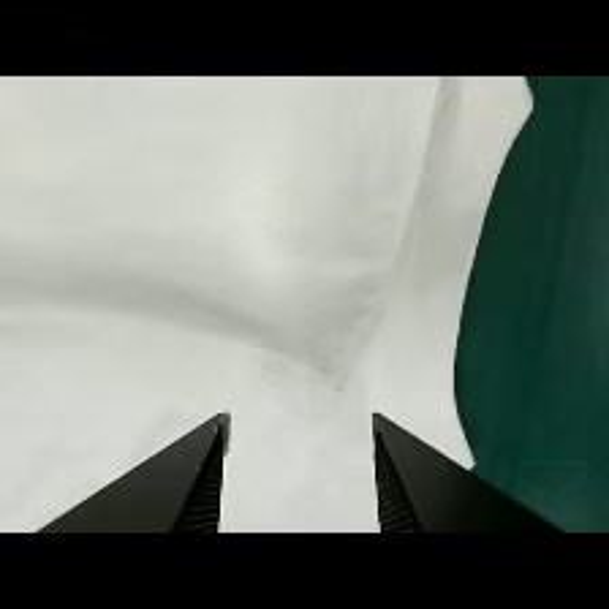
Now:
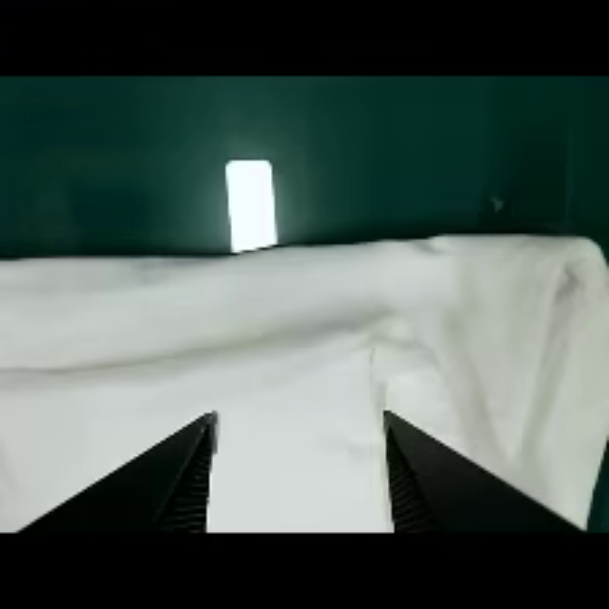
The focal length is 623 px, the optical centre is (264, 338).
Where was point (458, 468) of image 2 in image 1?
on the gripper
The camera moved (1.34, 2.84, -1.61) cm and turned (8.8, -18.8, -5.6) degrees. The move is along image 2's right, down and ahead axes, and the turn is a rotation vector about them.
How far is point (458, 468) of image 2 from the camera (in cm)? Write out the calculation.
Same point in image 1: it moves with the camera, so can't triangulate
Estimated depth ~ 12.8 cm
